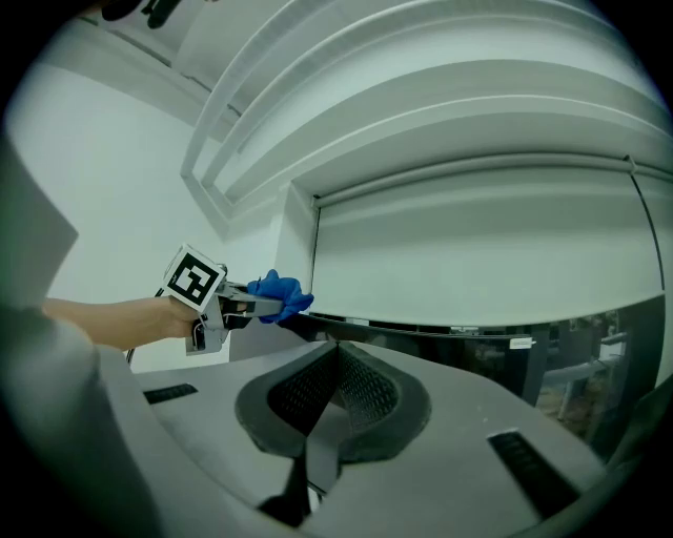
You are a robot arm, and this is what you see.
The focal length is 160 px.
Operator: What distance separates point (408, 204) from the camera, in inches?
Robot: Point (408, 204) sits about 23.5 inches away.
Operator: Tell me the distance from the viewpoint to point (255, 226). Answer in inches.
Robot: About 35.3 inches from the camera.
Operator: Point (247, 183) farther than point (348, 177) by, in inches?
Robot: Roughly 12.4 inches.
